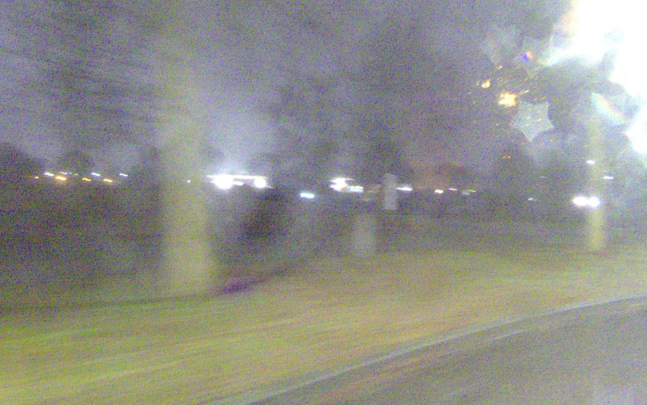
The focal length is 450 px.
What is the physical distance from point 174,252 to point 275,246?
242 cm

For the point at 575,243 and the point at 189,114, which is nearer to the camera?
the point at 189,114

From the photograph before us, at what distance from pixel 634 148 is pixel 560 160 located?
24211mm

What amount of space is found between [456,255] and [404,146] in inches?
373

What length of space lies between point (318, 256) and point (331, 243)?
221 centimetres

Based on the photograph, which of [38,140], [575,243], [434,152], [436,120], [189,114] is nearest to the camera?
[189,114]

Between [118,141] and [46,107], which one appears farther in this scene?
[118,141]

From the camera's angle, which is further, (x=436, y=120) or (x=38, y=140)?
(x=436, y=120)

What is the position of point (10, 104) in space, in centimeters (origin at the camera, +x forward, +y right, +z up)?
(1013, -738, 221)

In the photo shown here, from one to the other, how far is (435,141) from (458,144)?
873 mm

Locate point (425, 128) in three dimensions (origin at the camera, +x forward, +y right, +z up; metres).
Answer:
(18.01, 4.04, 2.83)

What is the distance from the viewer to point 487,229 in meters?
17.1

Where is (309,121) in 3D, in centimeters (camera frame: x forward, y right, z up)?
(3785, -122, 657)

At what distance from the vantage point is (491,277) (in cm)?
811

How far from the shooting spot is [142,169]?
236 ft

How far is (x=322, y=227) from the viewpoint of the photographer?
1457 cm

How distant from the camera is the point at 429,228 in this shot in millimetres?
16444

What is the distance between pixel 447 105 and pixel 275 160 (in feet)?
87.5

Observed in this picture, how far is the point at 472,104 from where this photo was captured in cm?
1828

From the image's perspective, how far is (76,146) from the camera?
12.2 metres

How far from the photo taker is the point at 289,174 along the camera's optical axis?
1561 inches

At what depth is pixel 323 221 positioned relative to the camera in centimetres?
1692

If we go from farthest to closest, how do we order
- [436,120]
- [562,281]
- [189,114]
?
[436,120] → [562,281] → [189,114]
